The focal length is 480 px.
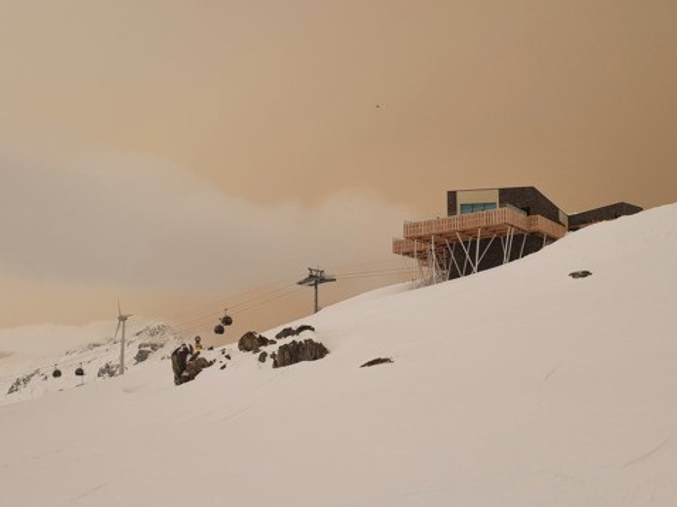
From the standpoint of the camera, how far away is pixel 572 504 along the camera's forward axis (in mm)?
6297

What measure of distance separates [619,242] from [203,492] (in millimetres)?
22321

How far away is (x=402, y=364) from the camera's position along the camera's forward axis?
15.3 m

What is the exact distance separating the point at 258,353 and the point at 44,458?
10083mm

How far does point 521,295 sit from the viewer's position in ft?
66.0

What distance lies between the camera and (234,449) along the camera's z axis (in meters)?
12.1

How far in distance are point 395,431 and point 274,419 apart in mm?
4927

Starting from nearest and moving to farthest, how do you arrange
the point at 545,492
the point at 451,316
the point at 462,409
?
the point at 545,492, the point at 462,409, the point at 451,316

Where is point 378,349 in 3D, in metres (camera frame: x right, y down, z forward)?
(1.57, 3.68, 18.35)

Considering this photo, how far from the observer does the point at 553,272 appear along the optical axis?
22776 millimetres

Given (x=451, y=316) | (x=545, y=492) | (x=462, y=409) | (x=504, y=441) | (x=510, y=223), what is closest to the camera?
(x=545, y=492)

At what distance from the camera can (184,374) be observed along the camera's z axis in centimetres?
2514

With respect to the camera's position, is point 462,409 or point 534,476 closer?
point 534,476

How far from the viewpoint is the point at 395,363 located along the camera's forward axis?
15681 mm

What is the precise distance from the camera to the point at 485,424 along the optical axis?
9.39 metres

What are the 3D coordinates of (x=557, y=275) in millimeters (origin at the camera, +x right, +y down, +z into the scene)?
(10182, 1035, 21923)

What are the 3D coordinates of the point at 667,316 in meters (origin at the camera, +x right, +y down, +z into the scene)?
(9.10, 1.75, 12.90)

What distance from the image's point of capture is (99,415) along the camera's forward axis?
2182cm

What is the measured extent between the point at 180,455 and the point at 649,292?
49.4 feet

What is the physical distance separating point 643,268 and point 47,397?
32.8m

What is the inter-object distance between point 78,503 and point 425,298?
18.3m

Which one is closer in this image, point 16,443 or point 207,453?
point 207,453

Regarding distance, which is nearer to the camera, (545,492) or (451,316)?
(545,492)
